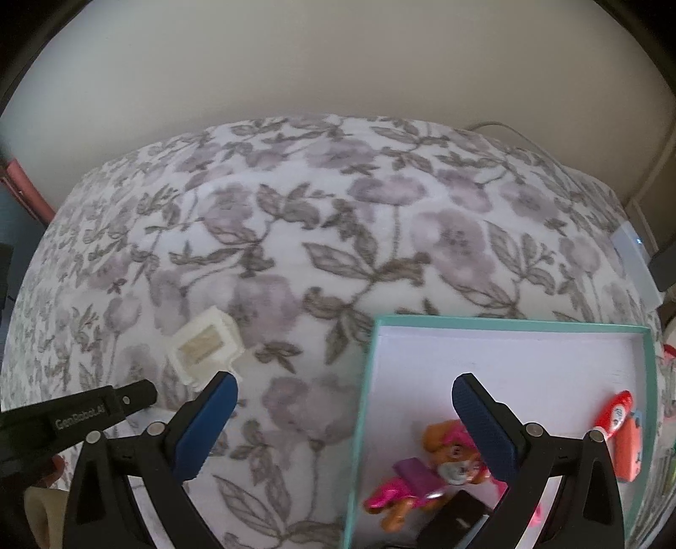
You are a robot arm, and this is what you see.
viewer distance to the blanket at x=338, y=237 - 20.1 cm
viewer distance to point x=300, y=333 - 16.9 cm
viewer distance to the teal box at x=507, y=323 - 13.6 cm
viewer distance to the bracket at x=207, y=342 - 14.8 cm
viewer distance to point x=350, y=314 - 17.3 cm
